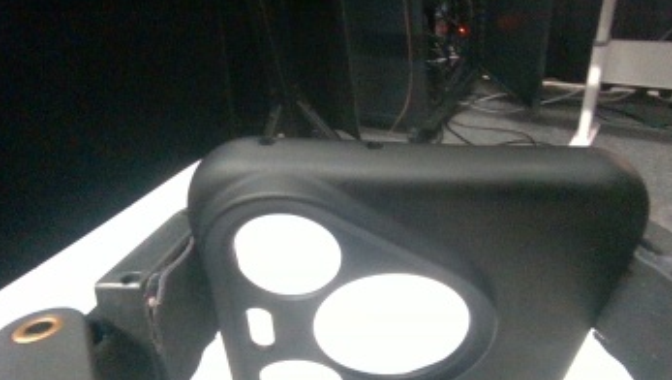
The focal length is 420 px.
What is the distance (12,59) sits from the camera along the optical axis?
2.926 ft

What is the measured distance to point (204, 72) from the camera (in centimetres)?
133.6

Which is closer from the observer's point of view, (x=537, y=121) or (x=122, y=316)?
(x=122, y=316)

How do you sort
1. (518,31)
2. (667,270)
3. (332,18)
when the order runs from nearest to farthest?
(667,270)
(332,18)
(518,31)

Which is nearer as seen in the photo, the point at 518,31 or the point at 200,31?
the point at 200,31

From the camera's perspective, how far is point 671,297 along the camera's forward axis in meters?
0.07

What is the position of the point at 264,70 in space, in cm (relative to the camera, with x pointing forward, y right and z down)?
(154.9, -25.7, -43.2)

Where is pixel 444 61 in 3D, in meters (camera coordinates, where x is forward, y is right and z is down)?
(1.704, 0.445, -0.525)

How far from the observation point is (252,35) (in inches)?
57.87

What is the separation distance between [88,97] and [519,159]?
1.17 metres

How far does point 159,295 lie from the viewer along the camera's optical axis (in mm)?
71

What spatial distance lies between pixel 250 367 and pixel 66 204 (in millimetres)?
1138

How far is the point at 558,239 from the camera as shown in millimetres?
69

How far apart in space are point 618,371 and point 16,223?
1120mm

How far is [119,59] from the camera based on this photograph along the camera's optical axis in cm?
109.0

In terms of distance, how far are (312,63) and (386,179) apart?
153.3cm

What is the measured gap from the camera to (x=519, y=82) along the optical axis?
1.65m

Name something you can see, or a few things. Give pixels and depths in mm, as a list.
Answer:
- black phone case [413, 287]: 76 mm
